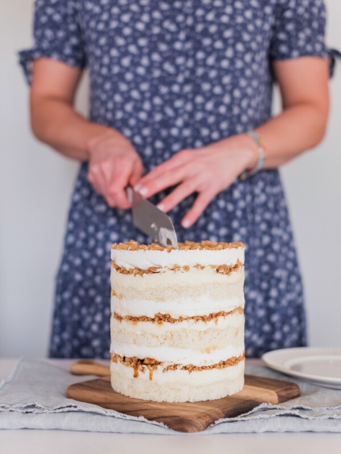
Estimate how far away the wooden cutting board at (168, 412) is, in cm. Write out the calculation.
Edge pixels: (70, 372), (300, 393)
True size ≈ 28.5 cm
Apparent size = √((300 - 70)² + (393 - 372)²) = 231 px
Focal length ≈ 630 px
Distance = focal length × true size / apparent size = 630 × 28.5 / 231 = 77.7 cm
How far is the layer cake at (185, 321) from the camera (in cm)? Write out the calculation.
Edge pixels: (179, 244), (178, 402)
True size ≈ 19.6 cm
Apparent size = √((179 - 178)² + (402 - 244)²) = 158 px
Distance = focal length × true size / apparent size = 630 × 19.6 / 158 = 78.2 cm
